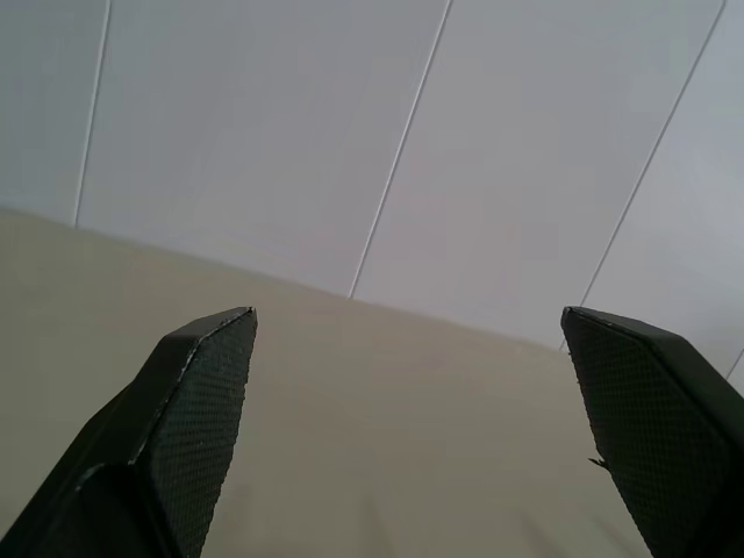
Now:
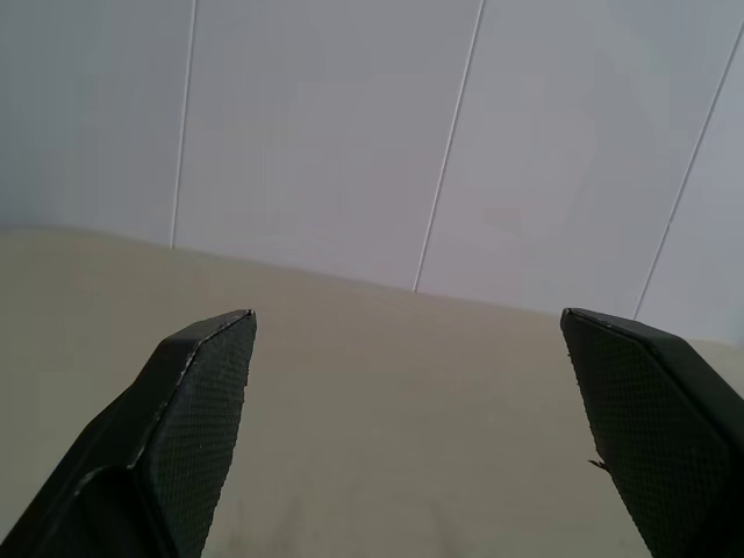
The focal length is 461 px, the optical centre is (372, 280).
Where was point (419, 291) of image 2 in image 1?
[354, 298]
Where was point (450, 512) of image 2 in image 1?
out of view
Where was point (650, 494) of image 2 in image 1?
on the gripper
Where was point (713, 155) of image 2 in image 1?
[649, 189]
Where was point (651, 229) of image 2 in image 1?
[587, 255]
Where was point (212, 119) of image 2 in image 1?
[137, 85]
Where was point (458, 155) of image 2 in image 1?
[408, 159]
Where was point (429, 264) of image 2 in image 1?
[367, 271]
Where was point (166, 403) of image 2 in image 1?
on the gripper
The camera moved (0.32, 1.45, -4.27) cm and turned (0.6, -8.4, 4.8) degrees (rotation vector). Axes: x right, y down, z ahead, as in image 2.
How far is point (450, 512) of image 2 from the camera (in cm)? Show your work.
Match in image 1: out of view, so can't triangulate
Depth by eye ≈ 26.0 cm
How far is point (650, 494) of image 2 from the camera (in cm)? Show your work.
Match in image 1: it moves with the camera, so can't triangulate
Depth by eye ≈ 7.3 cm
